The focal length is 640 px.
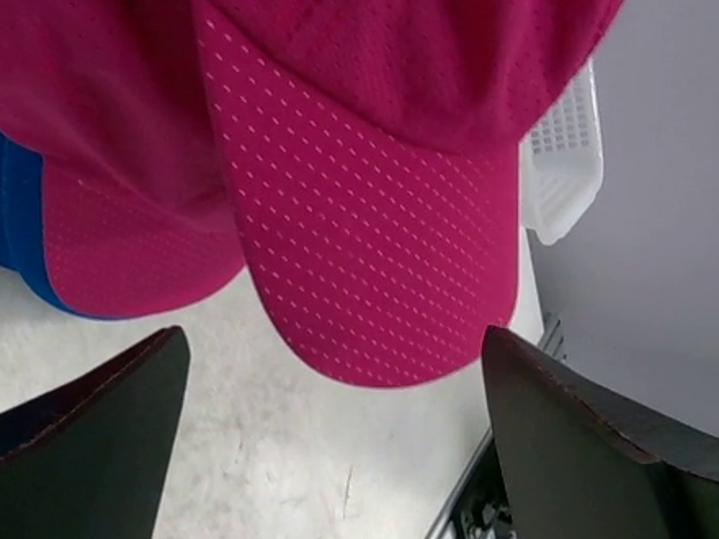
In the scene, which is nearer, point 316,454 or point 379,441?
point 316,454

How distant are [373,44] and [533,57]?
0.04 metres

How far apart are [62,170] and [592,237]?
0.80 metres

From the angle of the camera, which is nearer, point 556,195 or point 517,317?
point 556,195

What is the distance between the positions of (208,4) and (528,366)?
91 millimetres

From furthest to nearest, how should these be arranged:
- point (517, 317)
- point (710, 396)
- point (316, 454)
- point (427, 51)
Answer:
point (710, 396) > point (517, 317) > point (316, 454) > point (427, 51)

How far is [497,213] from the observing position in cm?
20.3

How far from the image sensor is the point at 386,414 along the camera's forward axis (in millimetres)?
558

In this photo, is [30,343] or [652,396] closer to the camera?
[30,343]

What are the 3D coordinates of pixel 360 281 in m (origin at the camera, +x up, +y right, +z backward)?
(-0.003, 0.000, -0.167)

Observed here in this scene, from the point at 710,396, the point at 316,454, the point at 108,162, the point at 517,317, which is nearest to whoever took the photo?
the point at 108,162

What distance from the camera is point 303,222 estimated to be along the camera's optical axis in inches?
5.95

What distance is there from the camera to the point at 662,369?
0.92 metres

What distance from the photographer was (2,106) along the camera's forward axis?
5.83 inches

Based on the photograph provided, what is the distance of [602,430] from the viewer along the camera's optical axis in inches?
3.40

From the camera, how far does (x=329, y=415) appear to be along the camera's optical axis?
0.49 meters

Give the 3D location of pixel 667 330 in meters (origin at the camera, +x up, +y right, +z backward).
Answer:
(-0.084, 0.421, -0.888)

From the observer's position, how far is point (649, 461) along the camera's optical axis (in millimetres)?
73

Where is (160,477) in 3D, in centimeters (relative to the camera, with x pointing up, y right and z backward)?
(-4.2, -4.0, -12.7)

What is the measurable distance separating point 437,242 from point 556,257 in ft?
2.56

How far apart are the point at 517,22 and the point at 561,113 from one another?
68.0cm

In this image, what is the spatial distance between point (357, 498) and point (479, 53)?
44.2 cm

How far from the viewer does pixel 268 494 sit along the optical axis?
434 millimetres
